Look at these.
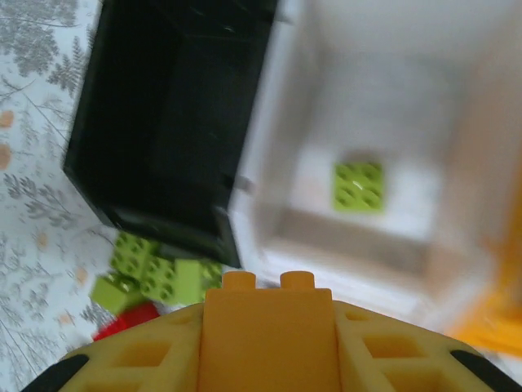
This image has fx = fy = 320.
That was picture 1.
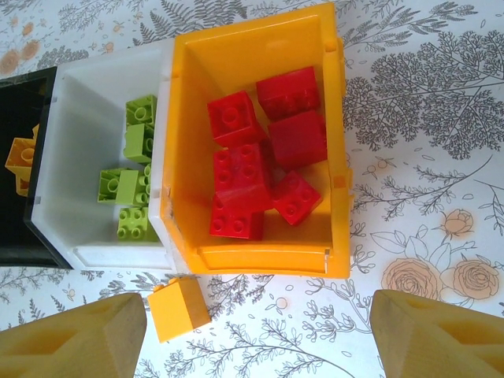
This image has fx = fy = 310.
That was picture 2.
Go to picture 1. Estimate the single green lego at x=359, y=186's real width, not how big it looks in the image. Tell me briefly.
Somewhere near 0.031 metres.
